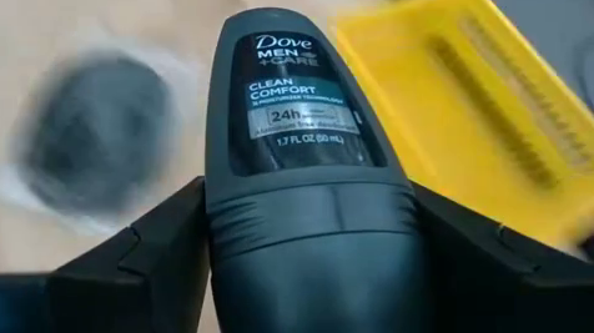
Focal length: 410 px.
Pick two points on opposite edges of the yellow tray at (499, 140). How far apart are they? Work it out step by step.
Actual size: about 15.3 cm
Edges: (377, 5), (582, 238)
Size in the image = sqrt((582 - 377)^2 + (238 - 5)^2) = 310 px
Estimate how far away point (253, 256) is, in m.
0.07
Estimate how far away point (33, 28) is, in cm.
24.5
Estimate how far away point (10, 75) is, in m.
0.23
